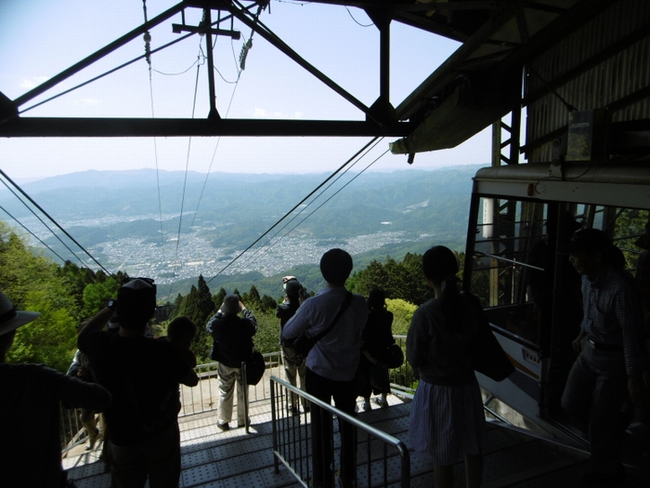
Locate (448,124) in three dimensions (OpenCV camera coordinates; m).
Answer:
(1.47, -1.42, 5.82)

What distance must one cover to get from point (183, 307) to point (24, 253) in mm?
16822

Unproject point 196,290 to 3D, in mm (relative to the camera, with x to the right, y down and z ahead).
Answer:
(-10881, 3928, 41562)

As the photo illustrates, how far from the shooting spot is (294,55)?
511 cm

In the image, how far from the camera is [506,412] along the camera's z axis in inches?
197

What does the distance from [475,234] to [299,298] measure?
200 centimetres

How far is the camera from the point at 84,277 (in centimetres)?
4869

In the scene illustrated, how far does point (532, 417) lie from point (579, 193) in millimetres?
2007

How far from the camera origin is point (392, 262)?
134 feet

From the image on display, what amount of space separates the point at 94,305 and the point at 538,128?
152 feet

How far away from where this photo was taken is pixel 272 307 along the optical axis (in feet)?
125

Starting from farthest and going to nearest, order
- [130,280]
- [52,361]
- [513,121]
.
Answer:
1. [52,361]
2. [513,121]
3. [130,280]

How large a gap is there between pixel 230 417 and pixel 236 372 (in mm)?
573

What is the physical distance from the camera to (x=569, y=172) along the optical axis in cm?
367

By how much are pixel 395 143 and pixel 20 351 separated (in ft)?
110

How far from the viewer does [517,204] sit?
4.57 meters

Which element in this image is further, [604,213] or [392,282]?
[392,282]

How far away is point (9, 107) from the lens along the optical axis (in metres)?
4.49

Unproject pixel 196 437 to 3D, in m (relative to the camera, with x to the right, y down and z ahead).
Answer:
(-1.45, 2.17, 5.53)

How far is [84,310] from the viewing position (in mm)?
46031

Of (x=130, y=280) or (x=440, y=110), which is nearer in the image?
(x=130, y=280)

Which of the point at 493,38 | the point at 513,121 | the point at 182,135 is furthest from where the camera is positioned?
the point at 513,121
